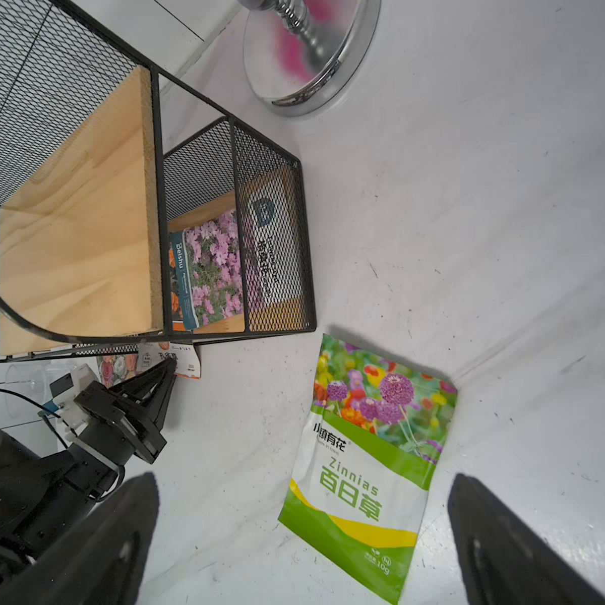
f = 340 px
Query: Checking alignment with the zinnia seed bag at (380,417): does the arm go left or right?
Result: Right.
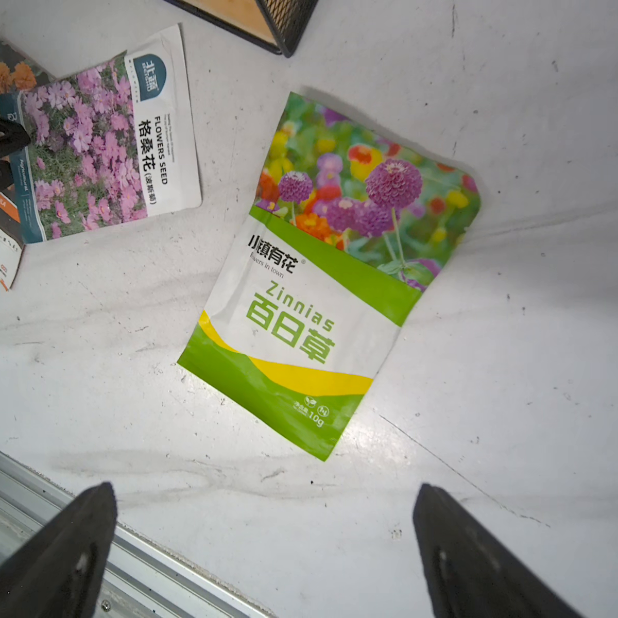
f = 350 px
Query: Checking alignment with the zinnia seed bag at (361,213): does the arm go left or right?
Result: Right.
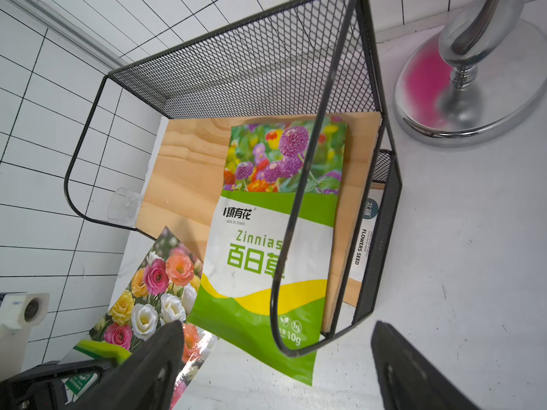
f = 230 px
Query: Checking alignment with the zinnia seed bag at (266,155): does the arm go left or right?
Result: Left.
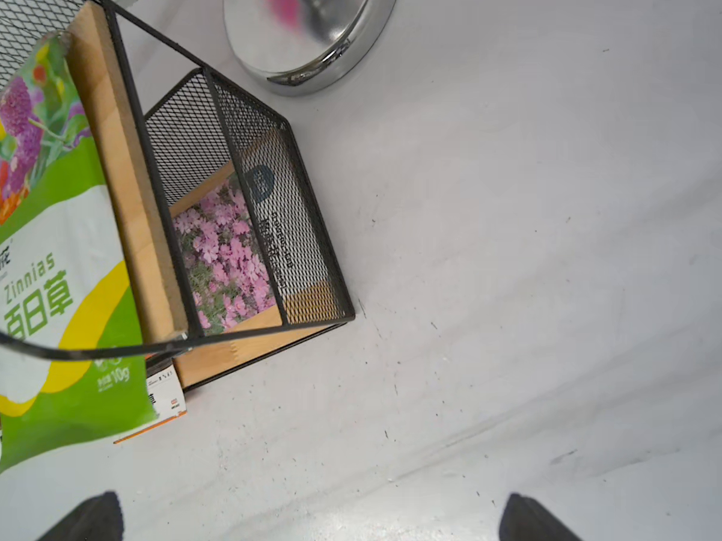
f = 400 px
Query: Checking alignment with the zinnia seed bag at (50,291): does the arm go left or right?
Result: Left.
